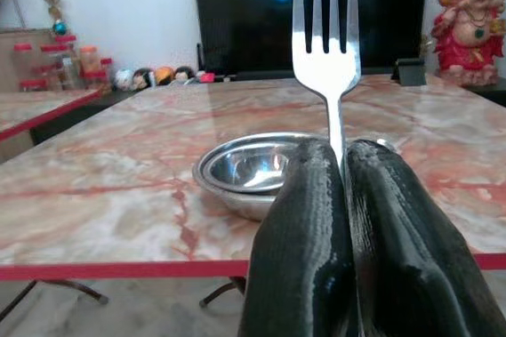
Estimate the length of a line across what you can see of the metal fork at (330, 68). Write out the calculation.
True size ~ 2.1 cm
Edges: (295, 70), (360, 67)
Size in pixels = sqrt((360 - 295)**2 + (70 - 67)**2) = 65 px
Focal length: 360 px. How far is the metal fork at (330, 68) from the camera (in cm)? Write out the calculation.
Depth = focal length * true size / size in pixels = 360 * 2.1 / 65 = 11.6 cm
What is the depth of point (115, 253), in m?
0.315
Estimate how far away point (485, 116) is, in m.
0.636
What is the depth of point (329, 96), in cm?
11.1
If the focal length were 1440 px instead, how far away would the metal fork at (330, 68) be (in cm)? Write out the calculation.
Depth = focal length * true size / size in pixels = 1440 * 2.1 / 65 = 46.5 cm
